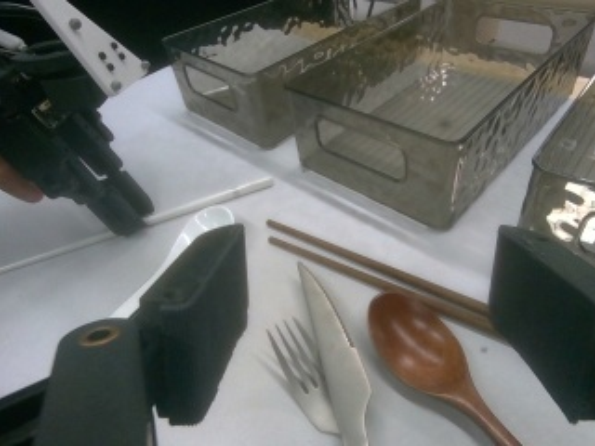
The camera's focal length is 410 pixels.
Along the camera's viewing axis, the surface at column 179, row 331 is 6.7 cm out.
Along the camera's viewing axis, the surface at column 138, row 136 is 45.0 cm out.
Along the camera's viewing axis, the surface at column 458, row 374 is 19.6 cm out.
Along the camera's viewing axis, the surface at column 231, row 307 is 8.6 cm out.
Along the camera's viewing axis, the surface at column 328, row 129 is 30.9 cm out.
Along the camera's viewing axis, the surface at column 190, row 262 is 8.1 cm out.
